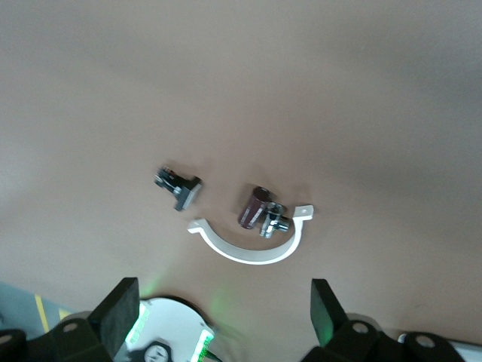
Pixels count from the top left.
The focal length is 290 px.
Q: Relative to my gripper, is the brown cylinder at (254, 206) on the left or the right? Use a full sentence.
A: In this image, the brown cylinder at (254, 206) sits on the gripper's right.
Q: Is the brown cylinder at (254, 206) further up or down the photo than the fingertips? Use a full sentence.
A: The brown cylinder at (254, 206) is further up in the photo.
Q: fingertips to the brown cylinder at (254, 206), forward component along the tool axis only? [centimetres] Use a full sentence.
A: The along-axis distance from the fingertips to the brown cylinder at (254, 206) works out to 24.3 cm.
